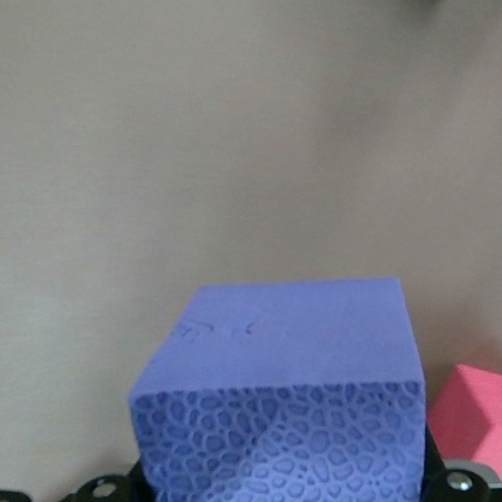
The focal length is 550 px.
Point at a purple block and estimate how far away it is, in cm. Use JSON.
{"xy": [279, 404], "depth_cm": 11.1}
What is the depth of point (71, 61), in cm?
25.6
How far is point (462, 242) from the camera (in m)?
0.328
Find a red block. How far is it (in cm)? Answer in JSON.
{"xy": [491, 418], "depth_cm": 32.5}
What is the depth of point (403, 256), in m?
0.325
